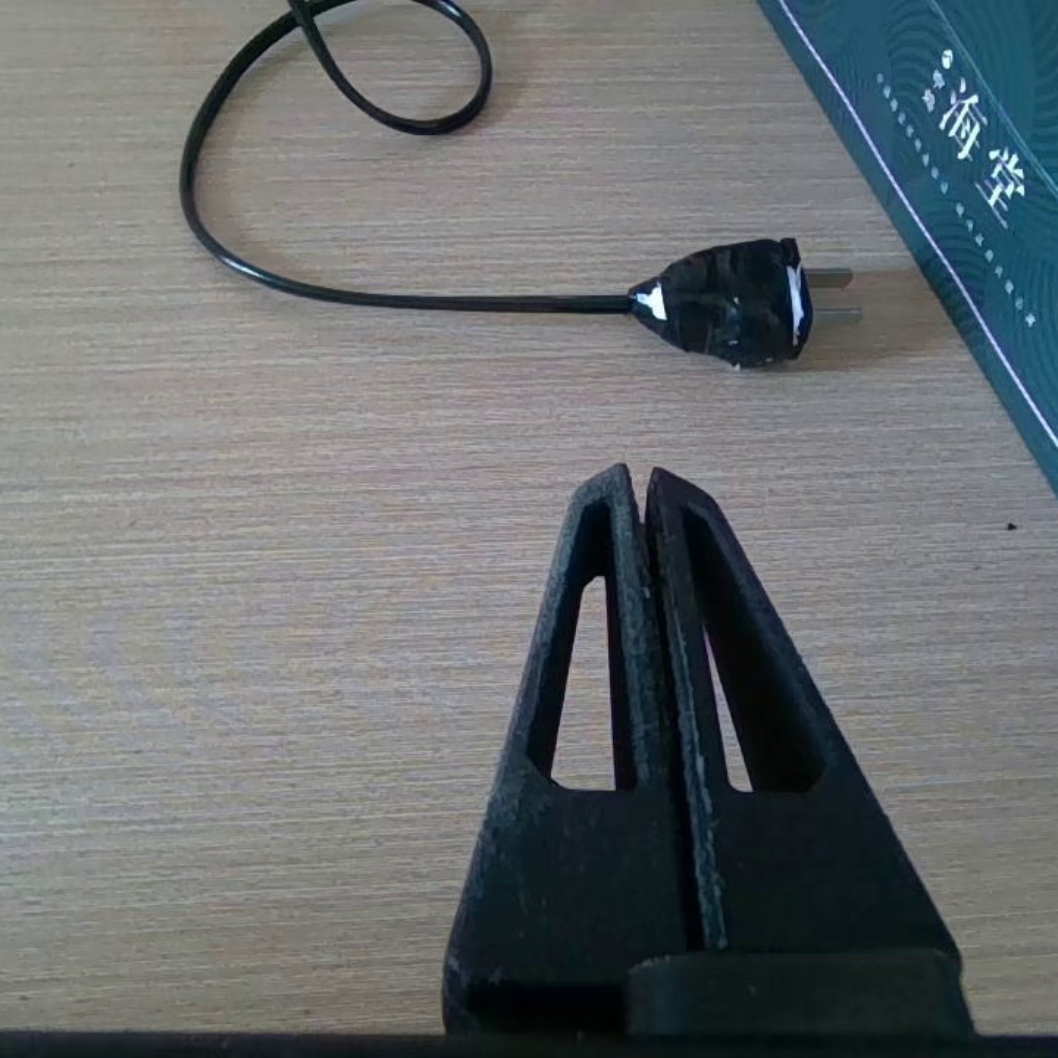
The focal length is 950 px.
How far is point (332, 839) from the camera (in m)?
0.21
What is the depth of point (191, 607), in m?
0.23
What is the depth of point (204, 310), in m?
0.27
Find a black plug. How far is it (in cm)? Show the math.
Location: (723, 306)
Opposite edges: (732, 244), (754, 367)
Size in the image = √((754 - 732)² + (367 - 244)²) = 125 px
Real size ≈ 3.3 cm
Distance from the camera = focal length × real size / size in the image = 950 × 3.3 / 125 = 25.1 cm
